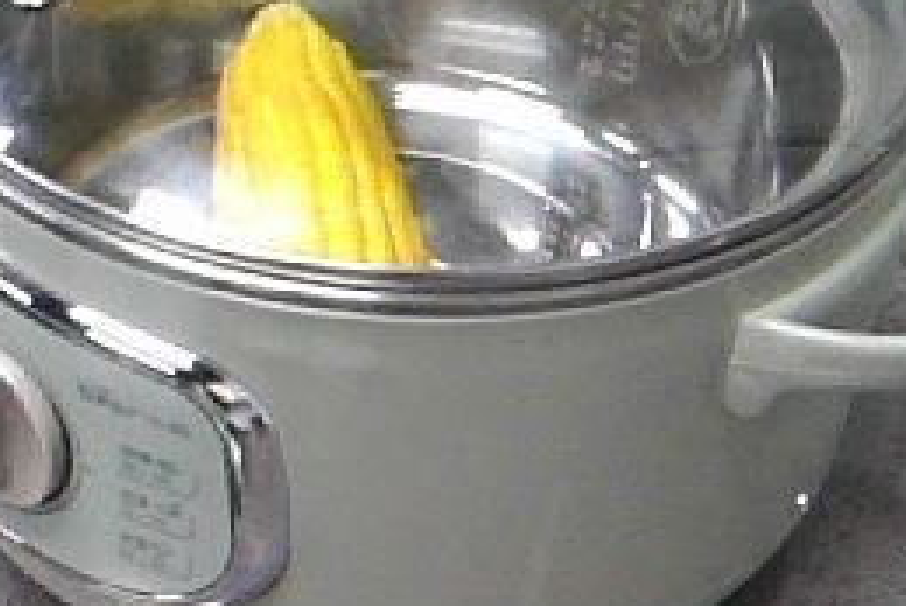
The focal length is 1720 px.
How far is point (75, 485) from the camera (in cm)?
35.7
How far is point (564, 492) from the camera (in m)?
0.350
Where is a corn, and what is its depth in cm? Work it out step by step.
Location: (309, 183)
Edges: (218, 133), (386, 133)
Span in the image = 386 - 218 = 168 px
Real span ~ 4.3 cm
Depth = focal length * real span / span in the image = 1720 * 4.3 / 168 = 44.0 cm
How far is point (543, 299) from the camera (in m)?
0.317
